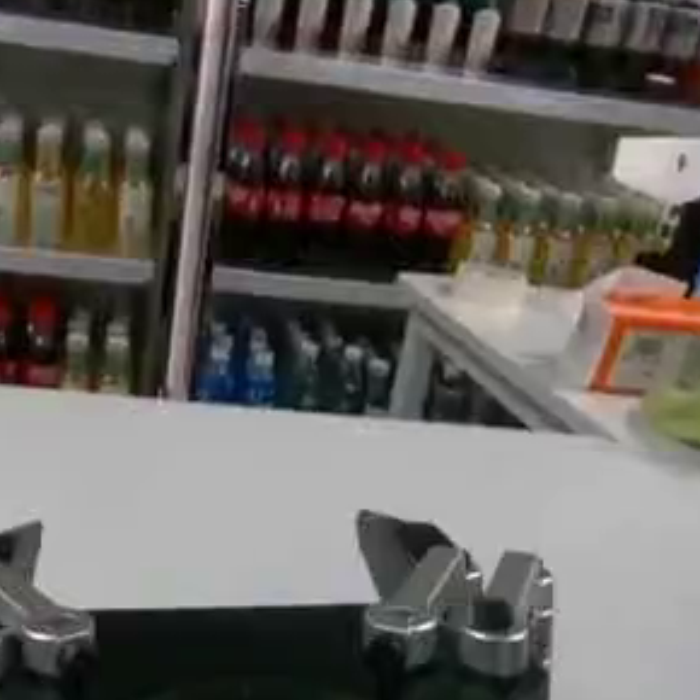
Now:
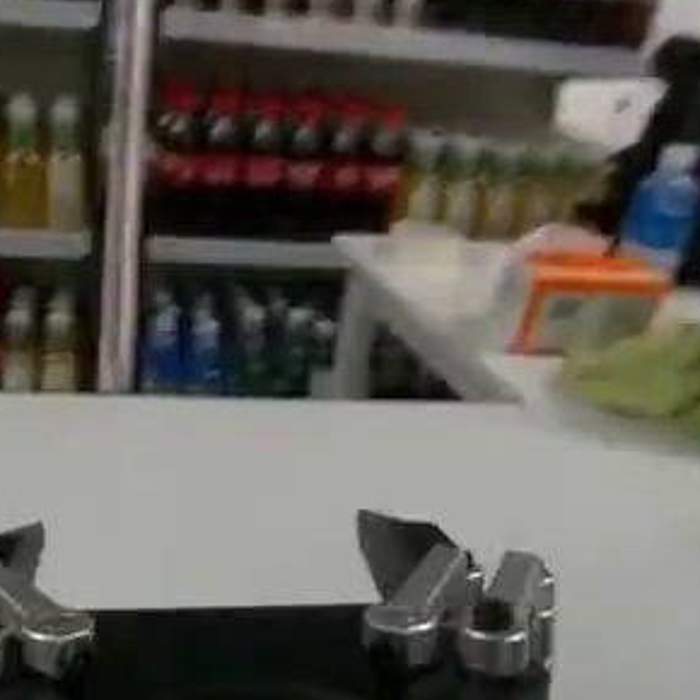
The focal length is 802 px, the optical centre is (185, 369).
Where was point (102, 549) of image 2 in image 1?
[215, 542]
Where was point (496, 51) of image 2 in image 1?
[562, 102]
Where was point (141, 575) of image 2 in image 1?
[257, 568]
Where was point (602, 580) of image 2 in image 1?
out of view
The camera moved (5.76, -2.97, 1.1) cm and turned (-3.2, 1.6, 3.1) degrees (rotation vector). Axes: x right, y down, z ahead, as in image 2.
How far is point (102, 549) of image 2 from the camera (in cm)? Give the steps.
Match in image 1: (215, 542)
Lens distortion: small
With the camera's turn undone = (215, 542) rotated by (3.2, -1.6, -3.1) degrees = (200, 494)
Shift in x = 200 - 102 = 98 px
Pixels from centre = 200 - 185 = 15 px
Depth = (focal length * move right - pixels from centre * move ahead) / shift = (802 * 5.76 - 15 * 1.1) / 98 = (4619.52 - 16.5) / 98 = 4603.02 / 98 = 47.0 cm
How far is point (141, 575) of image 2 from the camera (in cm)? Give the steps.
Match in image 1: (257, 568)
Lens distortion: small
With the camera's turn undone = (257, 568) rotated by (3.2, -1.6, -3.1) degrees = (243, 517)
Shift in x = 243 - 141 = 102 px
Pixels from centre = 243 - 185 = 58 px
Depth = (focal length * move right - pixels from centre * move ahead) / shift = (802 * 5.76 - 58 * 1.1) / 102 = (4619.52 - 63.8) / 102 = 4555.72 / 102 = 44.7 cm
